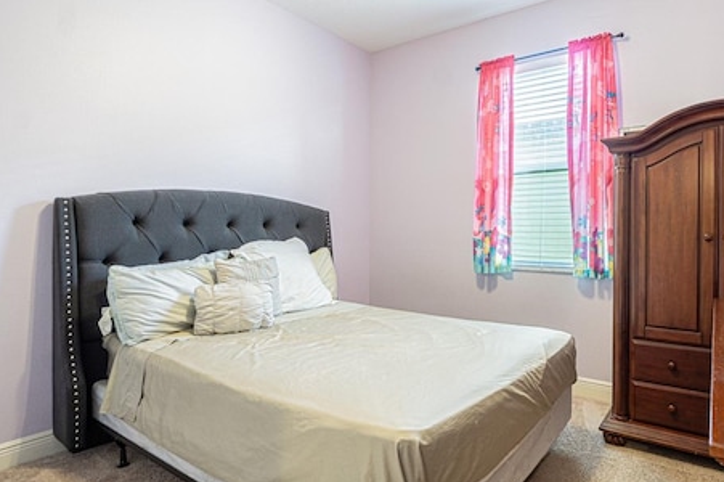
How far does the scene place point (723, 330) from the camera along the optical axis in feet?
3.80

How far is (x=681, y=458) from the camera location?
1891 millimetres

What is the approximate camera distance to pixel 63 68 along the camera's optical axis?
2.37 metres

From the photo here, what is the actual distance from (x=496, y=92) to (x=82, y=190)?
8.39 ft

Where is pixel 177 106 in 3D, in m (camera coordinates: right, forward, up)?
(-1.05, 2.78, 0.78)

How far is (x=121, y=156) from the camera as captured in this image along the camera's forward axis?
2.57 m

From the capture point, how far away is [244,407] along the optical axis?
142cm

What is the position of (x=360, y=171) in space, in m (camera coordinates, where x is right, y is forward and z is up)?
(0.01, 3.90, 0.61)

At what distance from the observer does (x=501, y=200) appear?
3.06m

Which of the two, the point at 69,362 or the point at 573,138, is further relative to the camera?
the point at 573,138

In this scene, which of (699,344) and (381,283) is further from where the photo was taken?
(381,283)

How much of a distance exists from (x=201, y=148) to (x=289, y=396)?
199 cm

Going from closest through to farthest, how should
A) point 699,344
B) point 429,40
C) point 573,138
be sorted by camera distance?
point 699,344
point 573,138
point 429,40

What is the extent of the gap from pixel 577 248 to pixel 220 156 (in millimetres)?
2345

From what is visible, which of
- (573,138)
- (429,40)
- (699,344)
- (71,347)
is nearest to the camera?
(699,344)

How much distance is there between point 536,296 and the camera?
2.97m

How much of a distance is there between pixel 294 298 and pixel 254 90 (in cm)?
146

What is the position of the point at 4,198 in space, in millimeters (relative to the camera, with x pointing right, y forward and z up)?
(-1574, 2232, 191)

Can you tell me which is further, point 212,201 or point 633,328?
point 212,201

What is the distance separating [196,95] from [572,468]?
2862 millimetres

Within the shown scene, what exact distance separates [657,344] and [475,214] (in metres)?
1.51

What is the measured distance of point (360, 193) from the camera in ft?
12.8

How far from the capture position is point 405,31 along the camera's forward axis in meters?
3.50
